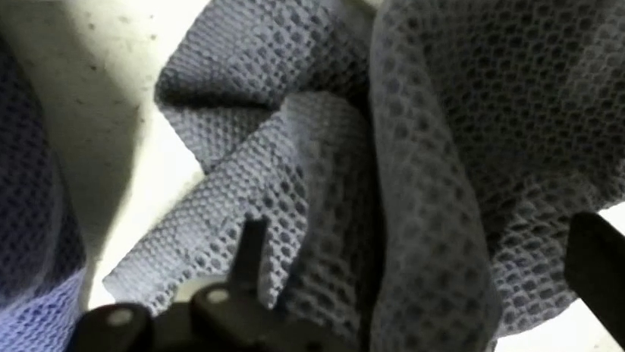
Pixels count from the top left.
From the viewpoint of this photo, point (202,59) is 182 mm away.
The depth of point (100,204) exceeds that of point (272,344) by 133 mm.
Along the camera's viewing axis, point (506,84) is 184 mm out.
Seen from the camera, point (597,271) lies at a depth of 140 mm.
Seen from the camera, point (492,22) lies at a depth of 174 mm.
